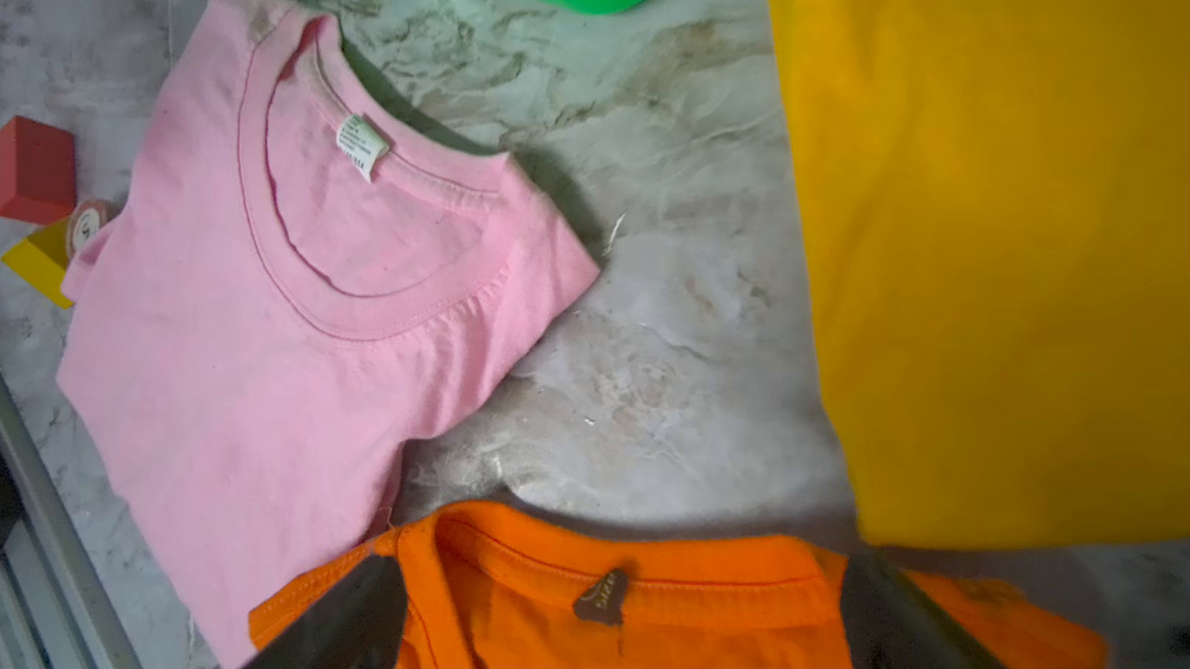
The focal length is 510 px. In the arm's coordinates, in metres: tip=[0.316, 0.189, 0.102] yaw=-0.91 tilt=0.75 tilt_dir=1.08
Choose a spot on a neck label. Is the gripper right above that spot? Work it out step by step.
Neck label: at (600, 597)
Spot straight below the gripper: (717, 501)
Offset right in the picture ≈ -0.036 m
Offset up in the picture ≈ -0.027 m
Picture right, in the arm's axes = (cos(yaw), sin(yaw)) = (cos(-0.91), sin(-0.91)) = (0.614, -0.790)
Picture up, in the arm's axes = (-sin(yaw), cos(yaw)) = (0.790, 0.614)
Move = offset right × picture right + offset up × picture up = -0.036 × (0.614, -0.790) + (-0.027) × (0.790, 0.614) = (-0.043, 0.012) m
Goal = tip + move = (0.316, 0.189) + (-0.043, 0.012) = (0.273, 0.201) m
Length of the move = √((-0.043)² + 0.012²) = 0.045 m
Lined up (within 0.02 m)? 0.045 ≥ 0.02, so no
